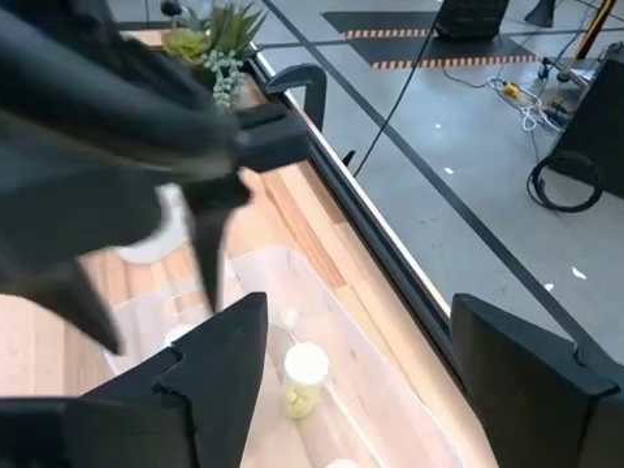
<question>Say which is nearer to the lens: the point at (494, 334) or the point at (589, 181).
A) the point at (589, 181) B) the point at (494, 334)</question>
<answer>B</answer>
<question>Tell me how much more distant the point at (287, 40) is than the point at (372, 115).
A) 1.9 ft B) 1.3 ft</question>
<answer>A</answer>
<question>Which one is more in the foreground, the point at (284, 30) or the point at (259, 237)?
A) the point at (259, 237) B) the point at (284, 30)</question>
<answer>A</answer>
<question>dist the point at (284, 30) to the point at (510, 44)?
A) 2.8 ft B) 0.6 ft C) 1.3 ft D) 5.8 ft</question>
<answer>D</answer>
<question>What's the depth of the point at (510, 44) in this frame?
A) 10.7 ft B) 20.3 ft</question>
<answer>A</answer>
